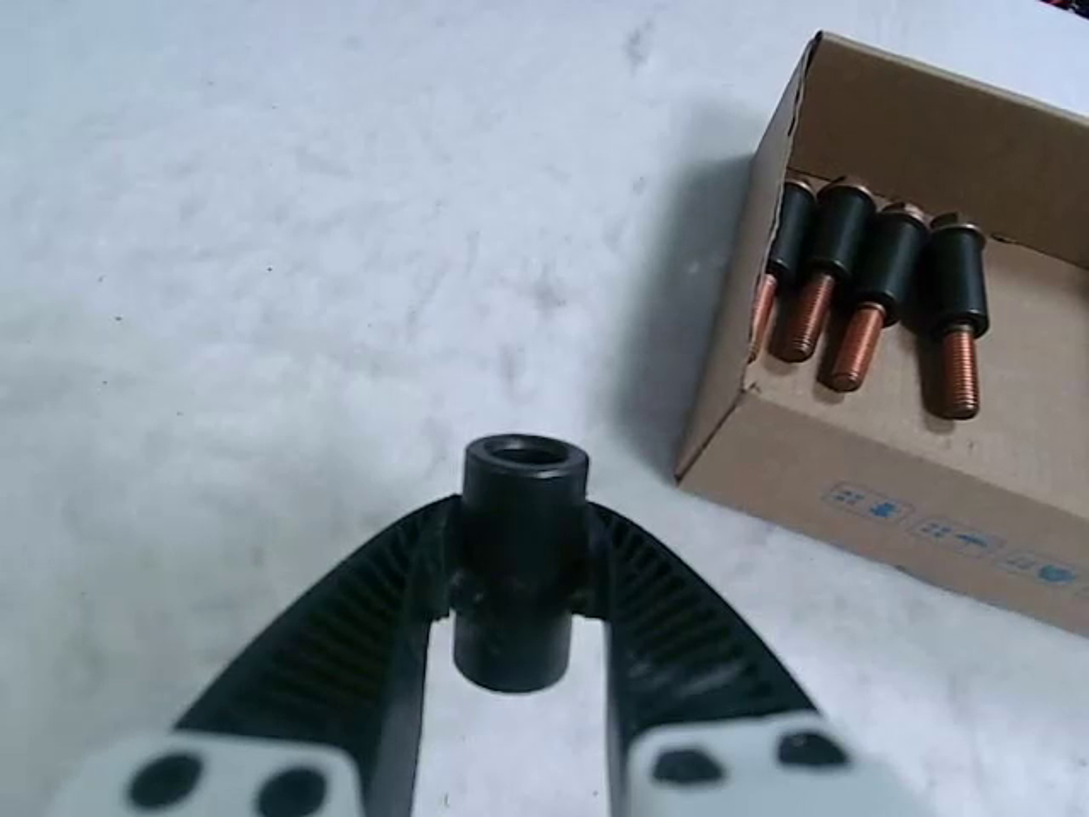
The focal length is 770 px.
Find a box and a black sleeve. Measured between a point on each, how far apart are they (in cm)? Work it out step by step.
Box: pixel (853, 468), depth ≈ 17.8 cm
Black sleeve: pixel (519, 545), depth ≈ 12.2 cm
Difference in the image plane ≈ 7.5 cm
Depth difference = 17.8 - 12.2 = 5.6 cm
Straight-line distance = √(difference in the image plane² + depth difference²) = √(7.5² + 5.6²) = 9.4 cm
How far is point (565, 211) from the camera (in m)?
0.261
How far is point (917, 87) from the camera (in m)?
0.244
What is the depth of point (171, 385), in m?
0.208
